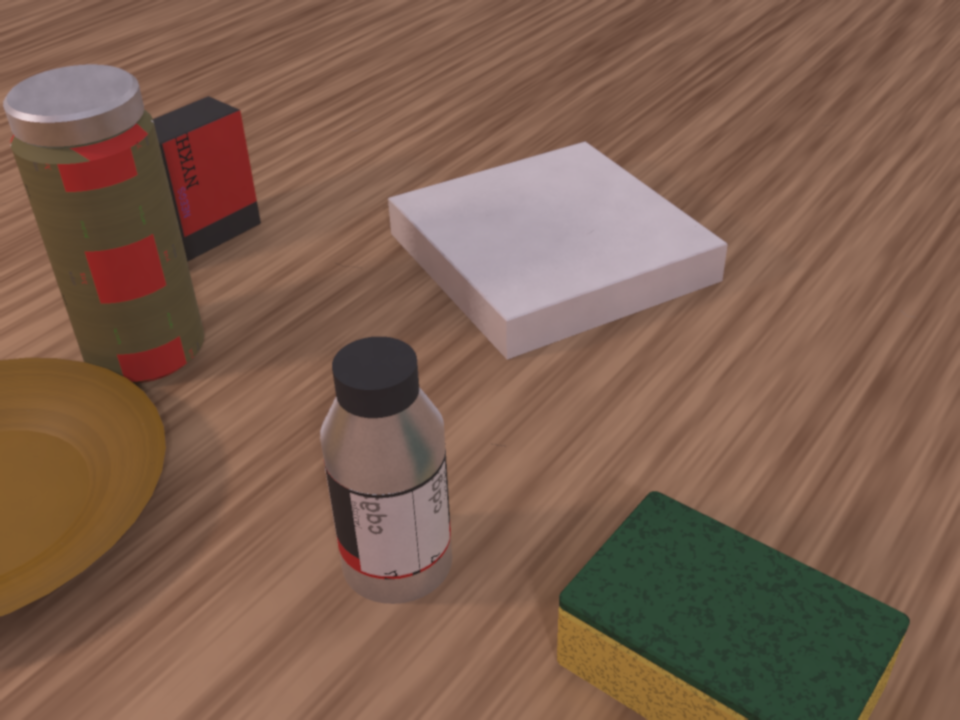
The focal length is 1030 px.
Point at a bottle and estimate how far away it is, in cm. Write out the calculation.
Position in the image: (386, 473)
Edge pixels: (326, 474), (446, 464)
Size in pixels = sqrt((446 - 326)^2 + (474 - 464)^2) = 120 px
Real size: about 4.4 cm
Distance from the camera = focal length * real size / size in pixels = 1030 * 4.4 / 120 = 37.8 cm
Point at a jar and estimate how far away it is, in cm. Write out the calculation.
Position in the image: (106, 218)
Edge pixels: (60, 68), (163, 377)
Size in pixels = sqrt((163 - 60)^2 + (377 - 68)^2) = 326 px
Real size: about 15.1 cm
Distance from the camera = focal length * real size / size in pixels = 1030 * 15.1 / 326 = 47.7 cm
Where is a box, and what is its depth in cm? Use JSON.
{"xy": [553, 246], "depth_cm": 56.3}
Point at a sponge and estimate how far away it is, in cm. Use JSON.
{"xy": [721, 625], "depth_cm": 35.1}
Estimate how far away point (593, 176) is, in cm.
62.3
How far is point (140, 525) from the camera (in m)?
0.446
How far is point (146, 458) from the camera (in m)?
0.455
